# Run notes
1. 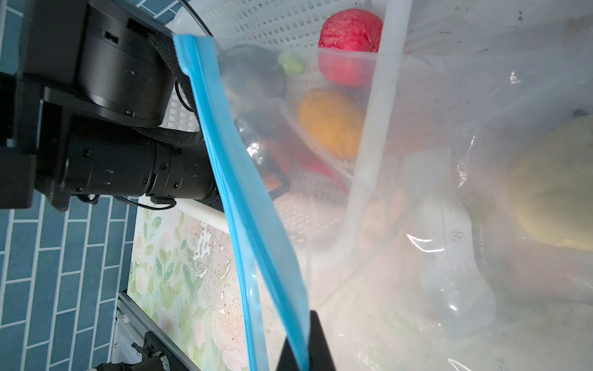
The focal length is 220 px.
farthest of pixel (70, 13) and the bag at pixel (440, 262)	the bag at pixel (440, 262)
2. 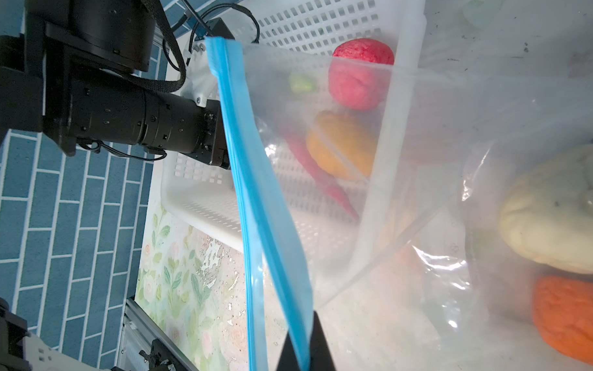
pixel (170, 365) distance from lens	45.8 centimeters
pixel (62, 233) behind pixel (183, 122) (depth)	31.9 centimeters
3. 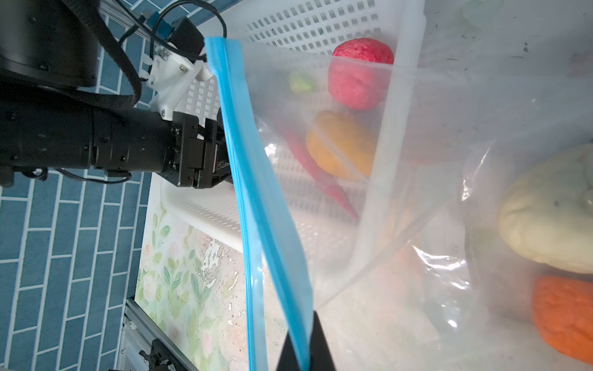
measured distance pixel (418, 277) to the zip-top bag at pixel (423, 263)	1.6 centimeters
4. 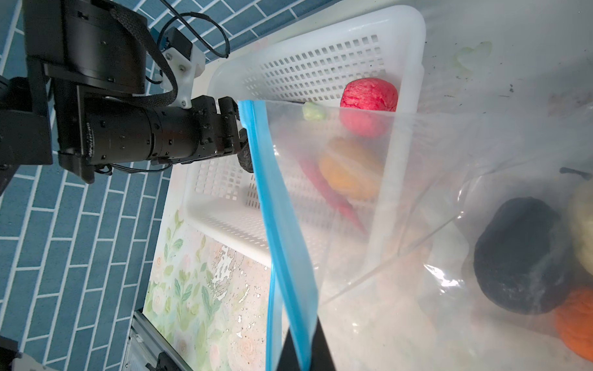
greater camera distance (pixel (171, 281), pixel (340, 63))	pixel (171, 281)
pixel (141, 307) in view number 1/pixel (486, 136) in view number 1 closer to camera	pixel (486, 136) in view number 1
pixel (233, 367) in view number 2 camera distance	36.8 centimeters
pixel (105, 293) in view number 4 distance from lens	60.7 centimeters
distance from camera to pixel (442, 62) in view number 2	23.9 centimeters
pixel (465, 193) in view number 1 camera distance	20.2 centimeters
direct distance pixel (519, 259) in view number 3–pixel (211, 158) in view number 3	28.7 centimeters
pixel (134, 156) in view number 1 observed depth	15.8 centimeters
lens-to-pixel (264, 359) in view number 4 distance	35.3 centimeters
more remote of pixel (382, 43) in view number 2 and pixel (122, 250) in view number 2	pixel (122, 250) in view number 2
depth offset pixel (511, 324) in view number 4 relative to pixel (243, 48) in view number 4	-37.7 centimeters
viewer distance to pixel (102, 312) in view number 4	60.2 centimeters
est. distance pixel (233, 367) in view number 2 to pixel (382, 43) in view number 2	49.8 centimeters
